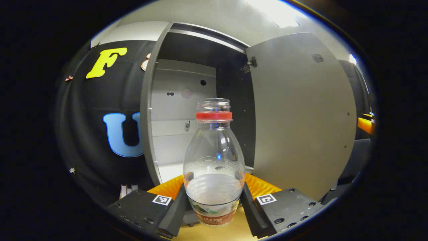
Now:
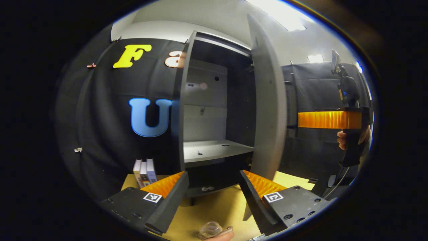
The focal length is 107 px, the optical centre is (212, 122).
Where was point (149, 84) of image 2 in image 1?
[123, 95]
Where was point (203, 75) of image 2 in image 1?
[185, 79]
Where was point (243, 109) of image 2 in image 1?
[239, 122]
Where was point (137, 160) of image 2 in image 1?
[122, 186]
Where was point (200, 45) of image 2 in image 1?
[178, 40]
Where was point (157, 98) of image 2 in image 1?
[134, 112]
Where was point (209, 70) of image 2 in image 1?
[192, 73]
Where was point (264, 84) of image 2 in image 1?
[268, 89]
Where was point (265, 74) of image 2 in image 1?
[269, 76]
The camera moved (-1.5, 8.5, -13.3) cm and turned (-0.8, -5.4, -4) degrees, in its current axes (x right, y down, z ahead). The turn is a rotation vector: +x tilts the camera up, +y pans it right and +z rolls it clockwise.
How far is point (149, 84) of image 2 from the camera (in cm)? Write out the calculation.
Same point in image 1: (123, 95)
Lens distortion: too large to triangulate
Depth by eye ≈ 63.0 cm
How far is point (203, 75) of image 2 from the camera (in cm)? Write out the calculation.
Same point in image 1: (185, 79)
Lens distortion: too large to triangulate
Depth by eye ≈ 65.4 cm
